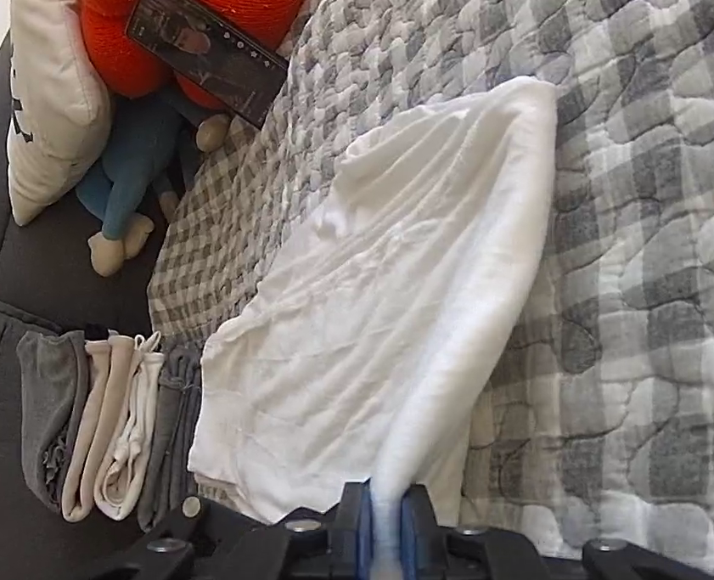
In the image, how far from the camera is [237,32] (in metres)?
0.490

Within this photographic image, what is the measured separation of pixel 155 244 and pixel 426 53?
2.110 feet

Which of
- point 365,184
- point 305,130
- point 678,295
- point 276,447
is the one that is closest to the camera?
point 678,295

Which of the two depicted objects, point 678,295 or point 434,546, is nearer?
point 434,546

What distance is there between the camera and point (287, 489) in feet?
0.997

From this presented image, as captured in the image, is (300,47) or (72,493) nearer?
(300,47)

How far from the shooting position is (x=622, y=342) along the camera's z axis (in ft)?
0.487

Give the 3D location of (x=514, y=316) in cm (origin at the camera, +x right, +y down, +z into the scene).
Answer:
(3.8, 0.6, 15.0)

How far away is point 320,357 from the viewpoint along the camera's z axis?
0.300 meters

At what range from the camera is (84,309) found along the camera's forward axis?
2.772 feet

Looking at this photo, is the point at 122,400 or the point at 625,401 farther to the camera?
the point at 122,400

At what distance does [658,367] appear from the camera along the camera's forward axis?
5.38 inches

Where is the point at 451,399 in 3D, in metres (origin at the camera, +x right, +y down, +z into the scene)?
(0.021, 0.025, 0.142)

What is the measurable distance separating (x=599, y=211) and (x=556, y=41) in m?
0.070

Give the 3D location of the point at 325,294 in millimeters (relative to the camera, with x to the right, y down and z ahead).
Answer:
(-15, 2, 309)

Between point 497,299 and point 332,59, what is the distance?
292mm

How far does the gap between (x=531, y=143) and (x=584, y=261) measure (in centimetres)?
3.7

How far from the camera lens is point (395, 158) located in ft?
0.881

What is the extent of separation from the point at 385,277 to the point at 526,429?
0.098 metres

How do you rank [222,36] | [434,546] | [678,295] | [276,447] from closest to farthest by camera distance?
[434,546]
[678,295]
[276,447]
[222,36]

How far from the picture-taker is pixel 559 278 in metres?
0.178

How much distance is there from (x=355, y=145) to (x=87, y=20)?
1.472ft

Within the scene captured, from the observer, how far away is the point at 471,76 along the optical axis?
0.798 ft
